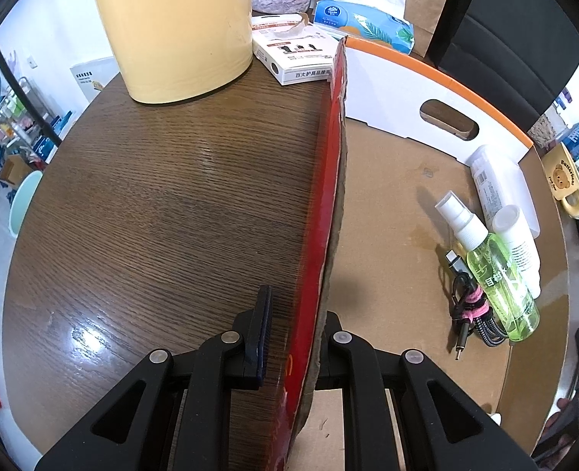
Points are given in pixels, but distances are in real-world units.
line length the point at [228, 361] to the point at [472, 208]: 8.7 inches.
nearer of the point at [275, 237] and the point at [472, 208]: The point at [275, 237].
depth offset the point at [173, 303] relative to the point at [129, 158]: -1.1 inches.
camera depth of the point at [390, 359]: 2.8 inches.
